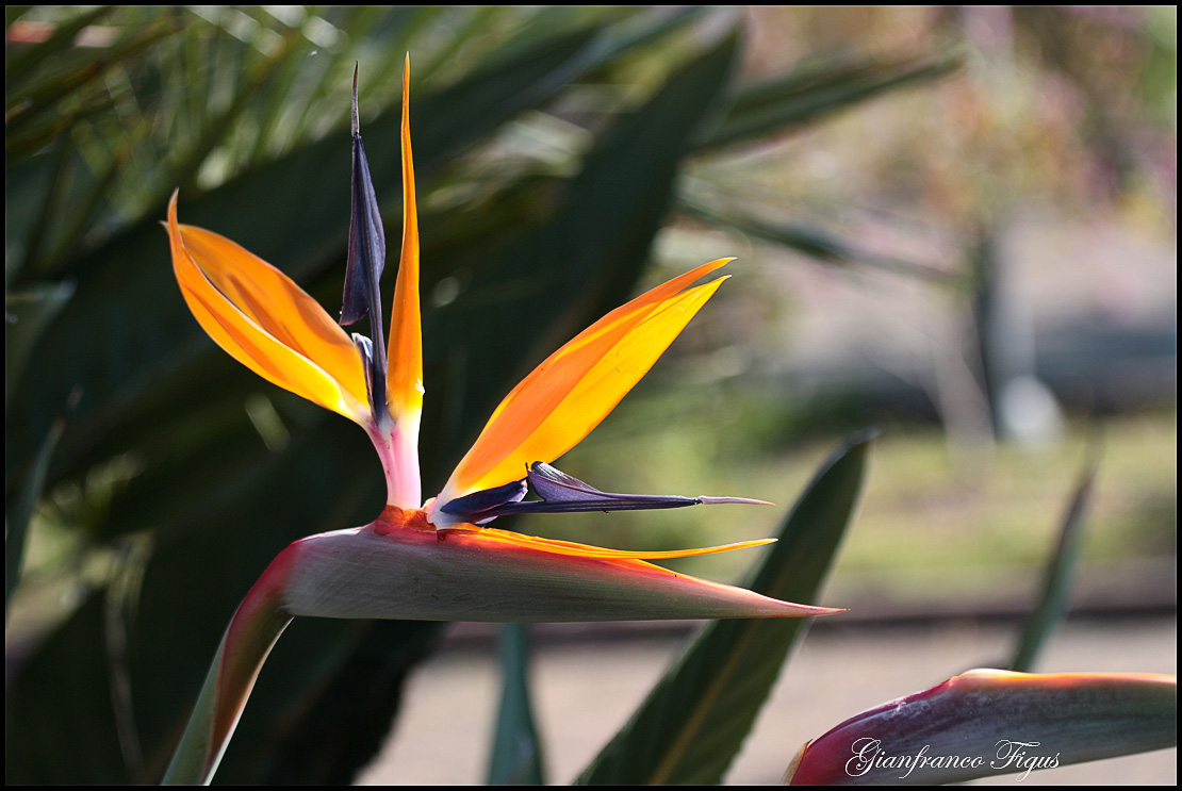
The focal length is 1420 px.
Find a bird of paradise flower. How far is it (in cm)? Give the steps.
Position in the image: (473, 494)
Edges: (178, 281), (827, 612)
Span in the image = √((827 − 178)² + (612 − 281)²) = 729 px
Physical span ≈ 21.3 cm
Distance = focal length × physical span / span in the image = 1420 × 21.3 / 729 = 41.5 cm
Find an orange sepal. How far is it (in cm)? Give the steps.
Position in the image: (579, 384)
Edges: (440, 505), (731, 259)
Span in the image = √((731 − 440)² + (505 − 259)²) = 381 px
Physical span ≈ 11.1 cm
Distance = focal length × physical span / span in the image = 1420 × 11.1 / 381 = 41.4 cm
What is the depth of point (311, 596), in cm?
40.3
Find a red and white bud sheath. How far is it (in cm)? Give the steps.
Position in the image: (439, 591)
Edges: (222, 643), (755, 544)
Span in the image = √((755 − 222)² + (643 − 544)²) = 542 px
Physical span ≈ 15.3 cm
Distance = focal length × physical span / span in the image = 1420 × 15.3 / 542 = 40.1 cm
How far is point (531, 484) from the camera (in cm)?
41.9
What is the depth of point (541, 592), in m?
0.39
